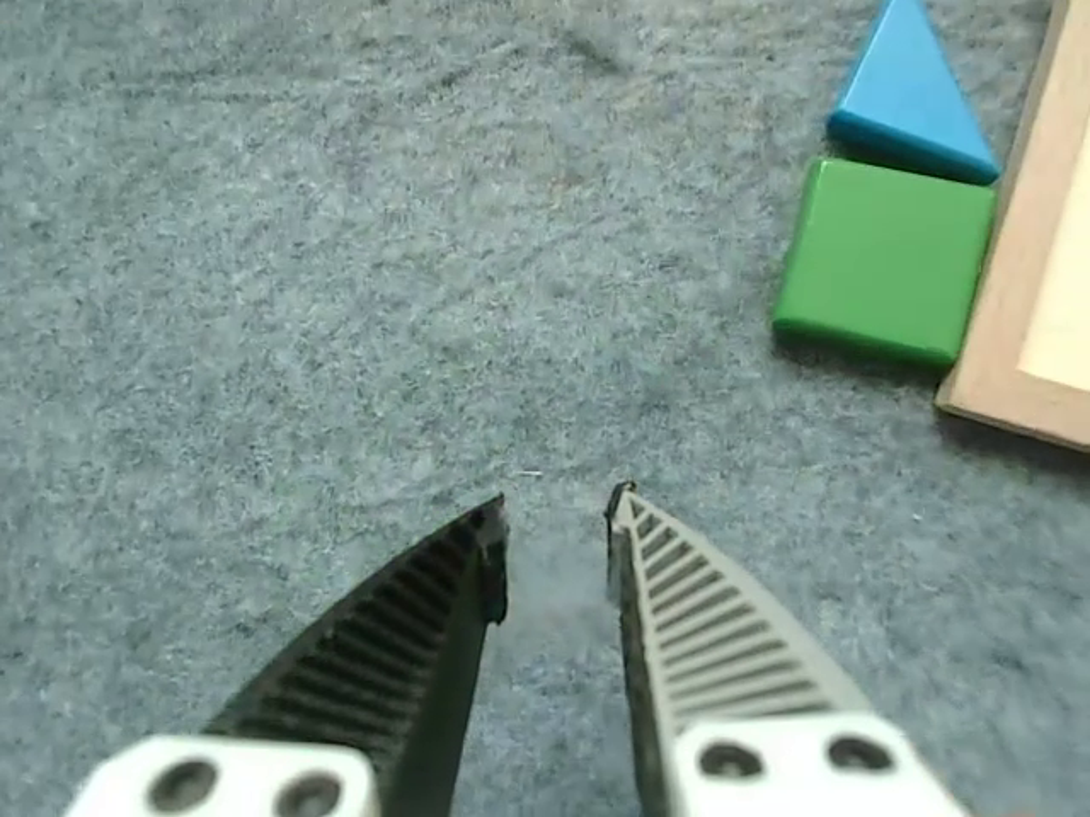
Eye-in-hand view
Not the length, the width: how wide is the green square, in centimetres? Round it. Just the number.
3
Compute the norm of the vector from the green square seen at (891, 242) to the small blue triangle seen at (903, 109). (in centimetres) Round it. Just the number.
3
